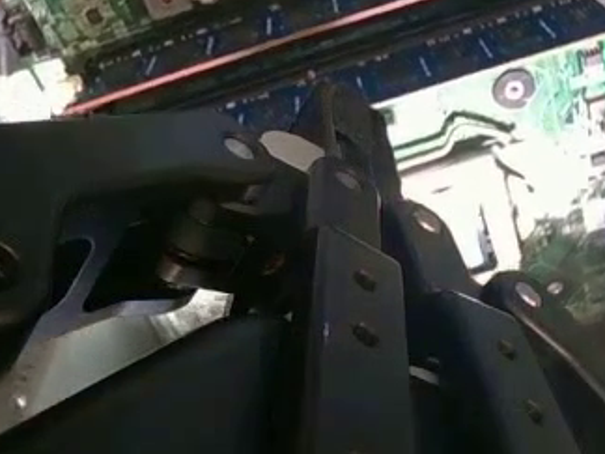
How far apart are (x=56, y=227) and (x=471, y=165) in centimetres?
15.6

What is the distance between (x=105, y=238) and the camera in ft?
0.318

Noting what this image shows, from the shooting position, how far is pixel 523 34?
171 mm

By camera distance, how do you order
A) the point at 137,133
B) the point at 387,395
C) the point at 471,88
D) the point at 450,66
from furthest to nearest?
the point at 471,88 → the point at 450,66 → the point at 137,133 → the point at 387,395

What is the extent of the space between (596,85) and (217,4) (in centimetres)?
10.9

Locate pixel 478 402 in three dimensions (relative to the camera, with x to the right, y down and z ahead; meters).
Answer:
(0.019, 0.019, 0.083)

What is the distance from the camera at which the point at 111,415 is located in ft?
0.221

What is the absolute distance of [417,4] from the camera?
179 mm

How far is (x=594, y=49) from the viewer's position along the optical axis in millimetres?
199

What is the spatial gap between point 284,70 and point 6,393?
0.134 m

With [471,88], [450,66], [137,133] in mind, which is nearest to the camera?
[137,133]

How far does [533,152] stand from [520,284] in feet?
0.367

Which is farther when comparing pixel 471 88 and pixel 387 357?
pixel 471 88

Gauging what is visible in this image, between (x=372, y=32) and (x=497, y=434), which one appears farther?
(x=372, y=32)

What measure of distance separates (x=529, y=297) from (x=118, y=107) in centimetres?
12.4

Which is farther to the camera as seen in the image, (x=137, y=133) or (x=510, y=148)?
(x=510, y=148)

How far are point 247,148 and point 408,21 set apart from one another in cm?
8.7

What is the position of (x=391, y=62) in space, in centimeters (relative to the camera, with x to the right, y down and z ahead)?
(2.2, -4.1, 18.0)

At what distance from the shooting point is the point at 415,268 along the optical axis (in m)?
0.109

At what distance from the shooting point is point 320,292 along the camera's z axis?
0.084 metres

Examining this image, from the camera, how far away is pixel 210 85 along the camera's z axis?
0.194 metres

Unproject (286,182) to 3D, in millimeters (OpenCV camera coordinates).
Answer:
(-2, -7, 115)

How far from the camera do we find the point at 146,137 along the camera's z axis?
99 millimetres
